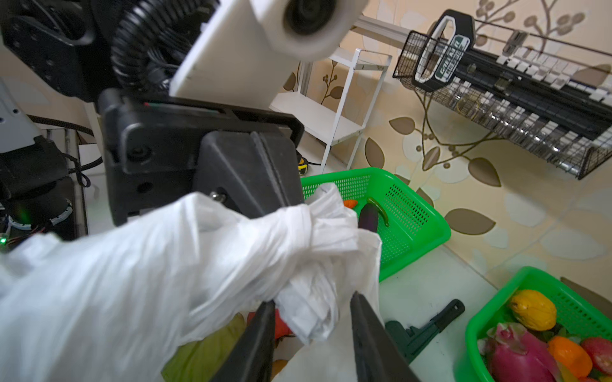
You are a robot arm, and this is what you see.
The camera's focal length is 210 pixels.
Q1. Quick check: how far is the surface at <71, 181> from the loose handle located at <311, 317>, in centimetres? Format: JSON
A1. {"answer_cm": 60.8}

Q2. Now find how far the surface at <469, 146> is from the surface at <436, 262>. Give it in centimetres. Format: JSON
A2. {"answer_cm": 29.1}

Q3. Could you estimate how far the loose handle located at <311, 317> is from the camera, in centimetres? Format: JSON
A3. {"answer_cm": 8.0}

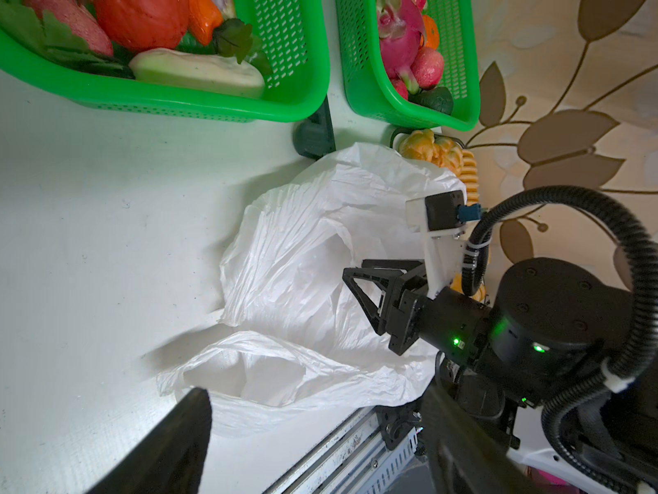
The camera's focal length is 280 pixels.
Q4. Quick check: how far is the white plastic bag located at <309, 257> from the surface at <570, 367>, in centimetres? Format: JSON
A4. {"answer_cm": 25.8}

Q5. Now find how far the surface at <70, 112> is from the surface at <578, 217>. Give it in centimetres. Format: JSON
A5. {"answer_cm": 73.7}

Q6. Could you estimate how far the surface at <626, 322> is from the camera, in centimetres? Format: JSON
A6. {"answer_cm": 15.4}

